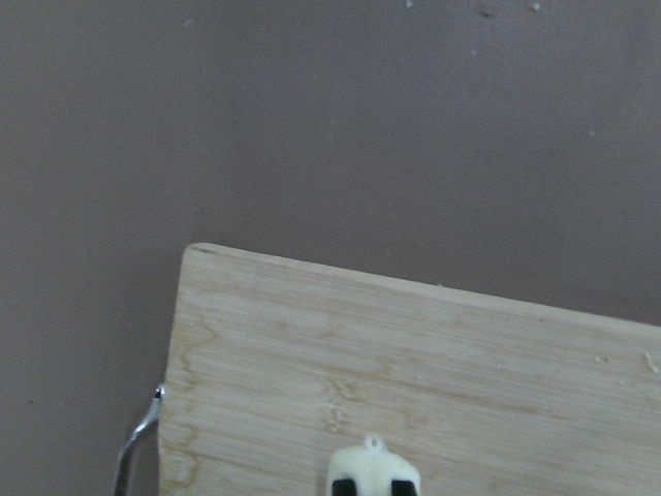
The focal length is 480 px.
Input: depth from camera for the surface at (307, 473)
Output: Its depth is about 0.199 m.
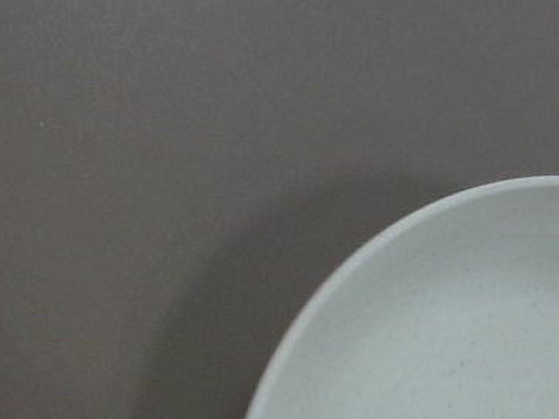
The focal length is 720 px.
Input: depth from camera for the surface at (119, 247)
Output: Its depth is about 0.210 m.
